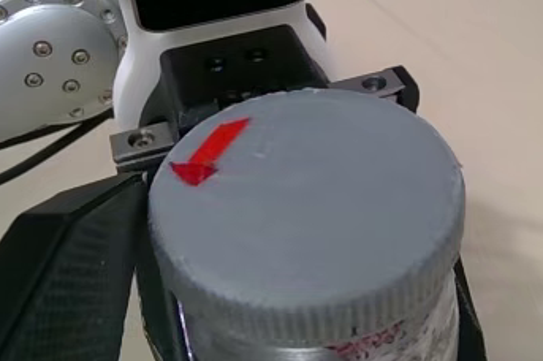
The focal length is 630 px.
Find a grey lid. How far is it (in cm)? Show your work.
Location: (318, 238)
Endpoints: (151, 218), (463, 218)
Span in pixels = 463 - 151 = 312 px
Actual span ≈ 4.4 cm
Depth = focal length · actual span / span in pixels = 630 · 4.4 / 312 = 8.9 cm
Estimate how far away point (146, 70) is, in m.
0.160
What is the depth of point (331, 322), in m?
0.077
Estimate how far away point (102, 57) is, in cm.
20.5
